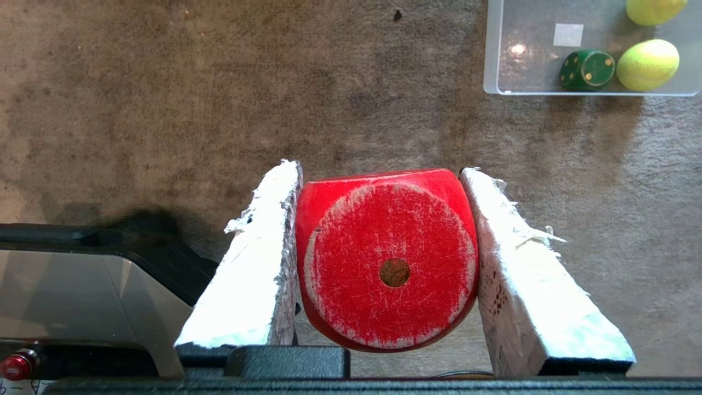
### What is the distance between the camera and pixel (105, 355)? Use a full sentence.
The distance from the camera to pixel (105, 355) is 34.9 cm.

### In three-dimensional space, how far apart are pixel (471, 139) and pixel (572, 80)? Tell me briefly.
Straight-line distance, pixel (471, 139) to pixel (572, 80): 15.3 cm.

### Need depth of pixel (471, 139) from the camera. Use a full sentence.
From where the picture was taken, pixel (471, 139) is about 53.9 cm away.

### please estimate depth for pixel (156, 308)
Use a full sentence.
Measured from the camera, pixel (156, 308) is 33.8 cm away.

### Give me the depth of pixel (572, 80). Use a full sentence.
Pixel (572, 80) has a depth from the camera of 48.5 cm.

